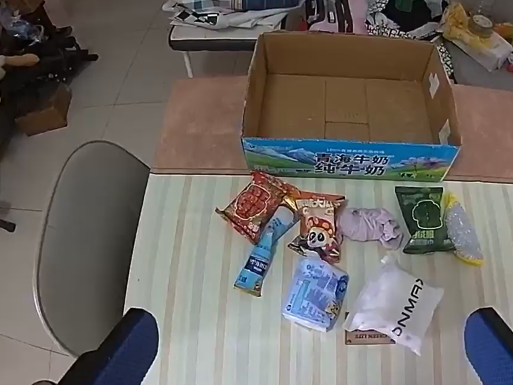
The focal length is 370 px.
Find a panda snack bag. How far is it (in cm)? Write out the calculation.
Position in the image: (316, 208)
Edge pixels: (314, 255), (320, 193)
Size in pixels = √((320 − 314)² + (255 − 193)²) = 62 px
Actual size ≈ 9.6 cm
Distance from the camera = focal length × actual size ÷ size in pixels = 370 × 9.6 ÷ 62 = 57.3 cm
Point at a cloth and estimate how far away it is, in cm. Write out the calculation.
Position in the image: (360, 224)
Edge pixels: (338, 217), (402, 232)
Size in pixels = √((402 − 338)² + (232 − 217)²) = 66 px
Actual size ≈ 10.2 cm
Distance from the camera = focal length × actual size ÷ size in pixels = 370 × 10.2 ÷ 66 = 57.2 cm
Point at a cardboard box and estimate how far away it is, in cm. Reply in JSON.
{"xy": [330, 104], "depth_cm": 69.2}
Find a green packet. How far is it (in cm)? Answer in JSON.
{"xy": [421, 206], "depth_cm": 57.0}
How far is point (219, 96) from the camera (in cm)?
70.8
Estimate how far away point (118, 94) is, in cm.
165.3
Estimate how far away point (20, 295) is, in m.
1.19
